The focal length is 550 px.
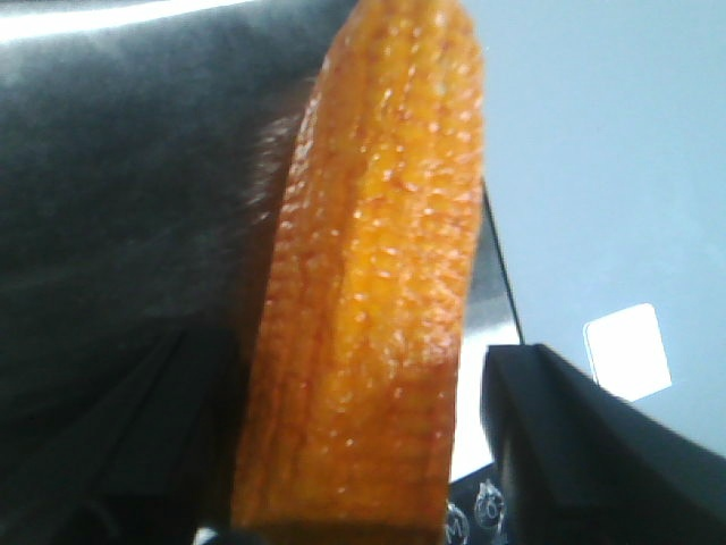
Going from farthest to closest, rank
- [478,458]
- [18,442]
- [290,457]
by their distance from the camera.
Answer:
[478,458] → [18,442] → [290,457]

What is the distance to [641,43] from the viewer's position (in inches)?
10.28

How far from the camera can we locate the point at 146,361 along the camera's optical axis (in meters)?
0.099

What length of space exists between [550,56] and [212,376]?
0.203 metres

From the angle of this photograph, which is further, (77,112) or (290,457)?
(77,112)

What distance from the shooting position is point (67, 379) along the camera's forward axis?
0.120m

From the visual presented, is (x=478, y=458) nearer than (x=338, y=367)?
No

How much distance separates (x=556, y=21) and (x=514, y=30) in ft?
0.080

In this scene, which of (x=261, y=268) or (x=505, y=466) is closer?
(x=505, y=466)

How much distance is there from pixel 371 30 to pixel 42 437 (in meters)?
0.107

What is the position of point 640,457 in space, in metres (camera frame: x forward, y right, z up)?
(0.073, 0.036, -0.027)

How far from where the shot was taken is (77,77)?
0.128 m

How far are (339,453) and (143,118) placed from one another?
91 millimetres

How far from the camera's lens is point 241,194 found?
0.140 metres

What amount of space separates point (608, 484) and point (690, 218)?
226mm

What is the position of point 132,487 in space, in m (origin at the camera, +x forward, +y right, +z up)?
(0.073, -0.030, -0.031)

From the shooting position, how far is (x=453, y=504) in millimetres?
170

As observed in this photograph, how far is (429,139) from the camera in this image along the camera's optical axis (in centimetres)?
10.7

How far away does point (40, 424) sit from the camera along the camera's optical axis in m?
0.117

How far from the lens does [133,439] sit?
81 mm

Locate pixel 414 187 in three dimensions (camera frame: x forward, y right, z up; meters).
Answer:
(0.104, 0.009, 0.011)

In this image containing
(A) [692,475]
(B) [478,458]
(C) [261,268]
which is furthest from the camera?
(B) [478,458]
